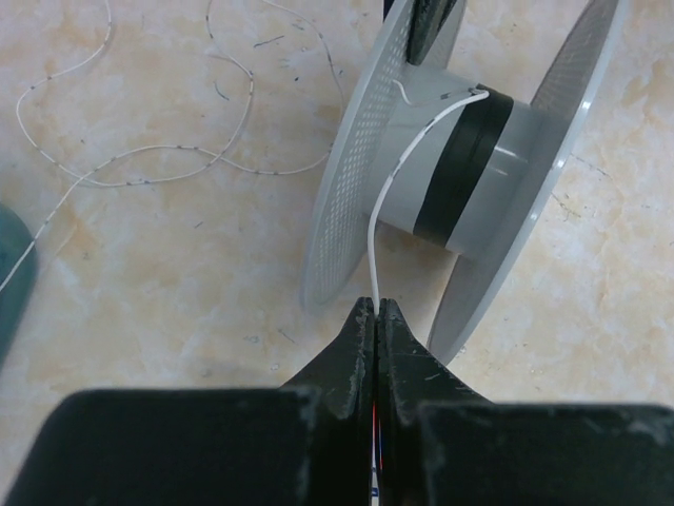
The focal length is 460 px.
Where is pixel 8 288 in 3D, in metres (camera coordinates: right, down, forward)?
(-0.223, 0.024, 0.329)

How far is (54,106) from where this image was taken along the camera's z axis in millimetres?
363

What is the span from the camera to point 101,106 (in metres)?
0.36

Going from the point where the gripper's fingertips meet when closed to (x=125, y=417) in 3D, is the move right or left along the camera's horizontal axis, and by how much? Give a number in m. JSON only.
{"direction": "left", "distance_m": 0.029}

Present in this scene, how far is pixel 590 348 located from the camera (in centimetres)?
30.8

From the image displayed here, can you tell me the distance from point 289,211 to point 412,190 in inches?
6.08

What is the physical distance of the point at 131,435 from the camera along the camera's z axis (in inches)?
1.35

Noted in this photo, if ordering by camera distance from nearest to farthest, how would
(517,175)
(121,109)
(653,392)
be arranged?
(517,175), (653,392), (121,109)

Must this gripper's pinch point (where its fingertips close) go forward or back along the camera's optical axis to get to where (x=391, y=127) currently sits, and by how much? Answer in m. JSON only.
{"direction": "forward", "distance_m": 0.040}

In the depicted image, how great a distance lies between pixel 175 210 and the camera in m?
0.34

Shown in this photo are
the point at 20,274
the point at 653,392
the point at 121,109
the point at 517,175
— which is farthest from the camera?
the point at 121,109

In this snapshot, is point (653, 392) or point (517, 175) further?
point (653, 392)

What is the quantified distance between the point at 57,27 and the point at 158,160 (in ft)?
0.46

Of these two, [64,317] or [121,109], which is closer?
[64,317]

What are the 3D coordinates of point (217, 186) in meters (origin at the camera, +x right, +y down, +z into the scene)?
(-0.087, -0.049, 0.344)

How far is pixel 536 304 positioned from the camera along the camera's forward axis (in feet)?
1.03

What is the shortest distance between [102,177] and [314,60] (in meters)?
0.18

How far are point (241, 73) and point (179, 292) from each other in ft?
0.56

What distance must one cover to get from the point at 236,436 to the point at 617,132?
386mm

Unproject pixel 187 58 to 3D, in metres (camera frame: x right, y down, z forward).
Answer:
(-0.114, -0.150, 0.362)

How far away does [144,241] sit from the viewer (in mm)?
341

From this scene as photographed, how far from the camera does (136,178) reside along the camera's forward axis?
13.75 inches

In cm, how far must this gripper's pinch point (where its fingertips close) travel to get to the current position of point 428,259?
18.5

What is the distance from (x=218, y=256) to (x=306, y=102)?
13.3cm

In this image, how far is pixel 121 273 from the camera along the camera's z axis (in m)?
0.34

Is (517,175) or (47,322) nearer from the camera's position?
(517,175)

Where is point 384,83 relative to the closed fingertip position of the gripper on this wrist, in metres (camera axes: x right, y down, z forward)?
(0.004, -0.080, 0.014)
